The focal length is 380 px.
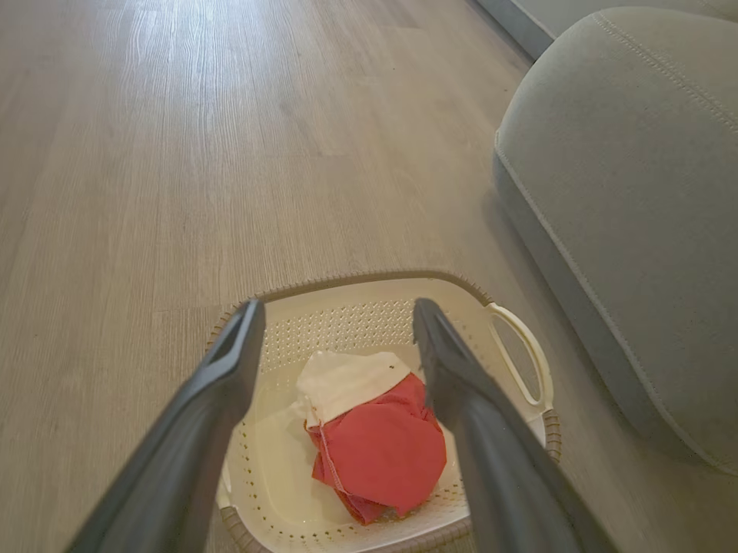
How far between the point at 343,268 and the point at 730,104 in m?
0.473

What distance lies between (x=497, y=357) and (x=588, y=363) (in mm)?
258

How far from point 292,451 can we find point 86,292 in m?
0.347

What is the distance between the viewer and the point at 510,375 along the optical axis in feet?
1.280

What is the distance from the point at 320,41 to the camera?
0.979 meters

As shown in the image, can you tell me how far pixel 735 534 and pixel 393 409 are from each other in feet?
1.596

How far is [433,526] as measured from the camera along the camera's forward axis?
29.6 cm

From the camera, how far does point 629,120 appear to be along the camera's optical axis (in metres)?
0.423

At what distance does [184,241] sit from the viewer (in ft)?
1.819

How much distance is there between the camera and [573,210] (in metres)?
0.500

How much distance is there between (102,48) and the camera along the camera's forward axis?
0.792 meters

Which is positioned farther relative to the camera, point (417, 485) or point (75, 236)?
point (75, 236)

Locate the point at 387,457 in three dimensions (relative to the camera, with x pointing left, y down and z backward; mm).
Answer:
(-18, 181, -382)

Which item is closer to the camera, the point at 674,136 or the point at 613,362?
the point at 674,136

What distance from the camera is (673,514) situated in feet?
1.556

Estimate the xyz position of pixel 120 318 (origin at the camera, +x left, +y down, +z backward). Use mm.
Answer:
(323, 55, -472)

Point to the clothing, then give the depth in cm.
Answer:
[383,452], 38.3 cm

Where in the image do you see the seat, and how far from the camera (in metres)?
(668, 230), 0.392 metres

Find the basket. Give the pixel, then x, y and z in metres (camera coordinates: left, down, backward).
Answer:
[354,323], at (0.019, 0.055, -0.441)

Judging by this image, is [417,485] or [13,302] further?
[13,302]
